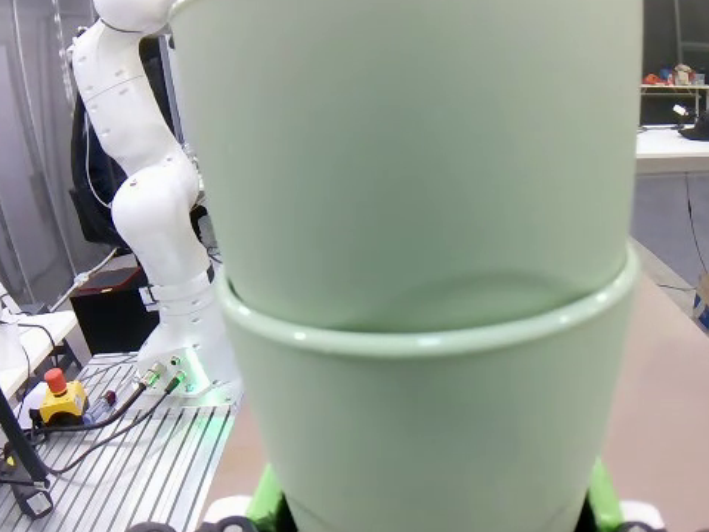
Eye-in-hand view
Prompt: Report the depth value at the spot at <188, 509>. In centimeters, please. A rough figure will do. Don't use digits.
Response: Sixty-five centimetres

Prompt: Along the viewing direction, how far away is the spot at <59, 420>? In centimeters, please. A rough figure will do. Don't use digits.
Response: Eighty-five centimetres

Prompt: Which is at less depth: the spot at <619, 124> or the spot at <166, 84>?
Response: The spot at <619, 124>

Prompt: What depth does the camera see the spot at <585, 110> at? In centimeters, please. A rough figure will do. Don't use digits.
Response: Six centimetres

Prompt: Report the depth value at the spot at <22, 509>. In centimeters, please. A rough figure will do. Don't use digits.
Response: Sixty-four centimetres

Prompt: How far off is the spot at <510, 222> from whoever took this picture? In centimeters, please. A rough figure will do. Don't use digits.
Response: Six centimetres

